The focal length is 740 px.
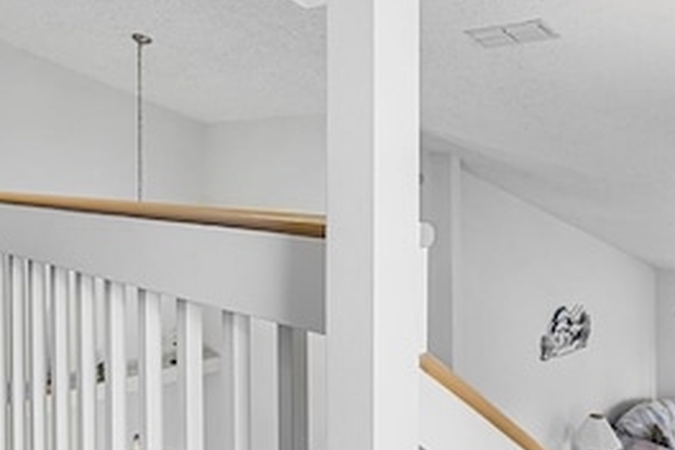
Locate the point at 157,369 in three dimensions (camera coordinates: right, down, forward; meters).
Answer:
(-0.37, 0.29, 1.50)

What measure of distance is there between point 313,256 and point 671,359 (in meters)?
8.52

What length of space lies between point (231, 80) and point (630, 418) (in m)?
5.55

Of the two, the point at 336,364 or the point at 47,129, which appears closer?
the point at 336,364

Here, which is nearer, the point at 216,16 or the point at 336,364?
the point at 336,364

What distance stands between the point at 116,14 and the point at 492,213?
328 cm

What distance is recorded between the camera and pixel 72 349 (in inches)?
69.6

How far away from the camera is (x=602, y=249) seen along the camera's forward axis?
756cm

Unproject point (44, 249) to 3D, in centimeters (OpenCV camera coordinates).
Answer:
(-71, 6, 175)

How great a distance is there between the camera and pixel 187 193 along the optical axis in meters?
6.08

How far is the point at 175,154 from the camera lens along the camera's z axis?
598 cm

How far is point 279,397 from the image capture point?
1.22 metres

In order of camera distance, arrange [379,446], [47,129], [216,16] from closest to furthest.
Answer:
[379,446] → [216,16] → [47,129]

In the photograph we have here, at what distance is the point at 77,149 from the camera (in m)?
5.36

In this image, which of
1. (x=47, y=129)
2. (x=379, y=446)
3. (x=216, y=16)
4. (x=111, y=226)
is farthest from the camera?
(x=47, y=129)

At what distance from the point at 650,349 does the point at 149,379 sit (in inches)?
323

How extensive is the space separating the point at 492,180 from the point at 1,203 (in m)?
4.39

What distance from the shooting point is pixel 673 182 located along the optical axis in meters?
4.78

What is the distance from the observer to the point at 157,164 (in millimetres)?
5864

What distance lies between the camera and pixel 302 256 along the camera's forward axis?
3.64 feet

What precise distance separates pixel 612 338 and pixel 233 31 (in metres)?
5.65

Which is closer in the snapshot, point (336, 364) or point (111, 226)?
point (336, 364)

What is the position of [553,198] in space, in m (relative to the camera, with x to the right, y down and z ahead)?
(1.69, -0.23, 6.00)
